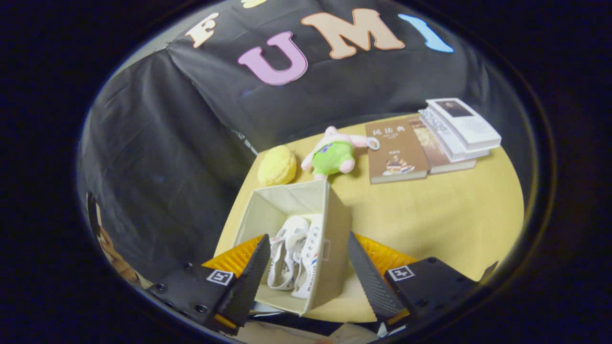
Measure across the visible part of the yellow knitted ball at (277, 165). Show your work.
True span ≈ 15.7 cm
Edges: (256, 171), (297, 161)
Span in pixels = √((297 − 256)² + (171 − 161)²) = 42 px
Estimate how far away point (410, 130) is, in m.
0.430
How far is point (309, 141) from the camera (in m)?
0.726
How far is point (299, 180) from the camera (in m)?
0.562
